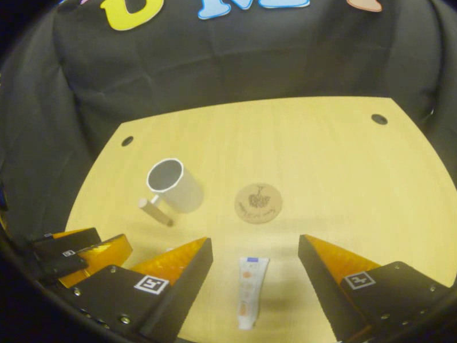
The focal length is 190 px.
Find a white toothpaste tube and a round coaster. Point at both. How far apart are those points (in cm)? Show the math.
White toothpaste tube: pixel (253, 264), depth ≈ 28.1 cm
Round coaster: pixel (259, 201), depth ≈ 35.8 cm
Difference in the image plane ≈ 11.2 cm
Depth difference = 35.8 − 28.1 = 7.7 cm
Total distance = √(difference in the image plane² + depth difference²) = √(11.2² + 7.7²) = 13.6 cm
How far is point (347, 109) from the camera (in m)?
0.505
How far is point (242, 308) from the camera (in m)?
0.228
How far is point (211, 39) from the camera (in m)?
0.430
